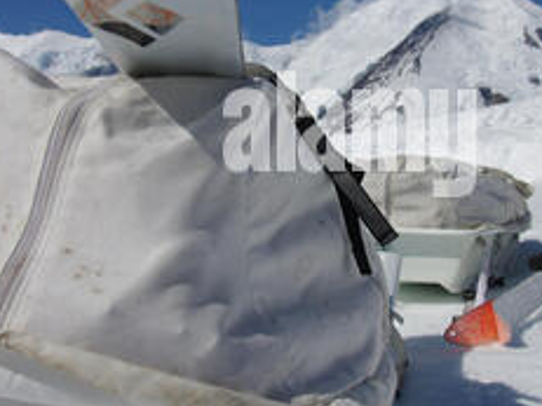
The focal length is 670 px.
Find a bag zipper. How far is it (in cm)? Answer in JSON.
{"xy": [38, 210], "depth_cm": 52.4}
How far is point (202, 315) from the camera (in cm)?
49.8
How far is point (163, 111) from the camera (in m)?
0.571
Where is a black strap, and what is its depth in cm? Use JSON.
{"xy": [339, 179], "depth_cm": 67.1}
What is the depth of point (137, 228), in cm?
51.4
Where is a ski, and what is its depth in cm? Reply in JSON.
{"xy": [146, 3], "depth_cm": 53.8}
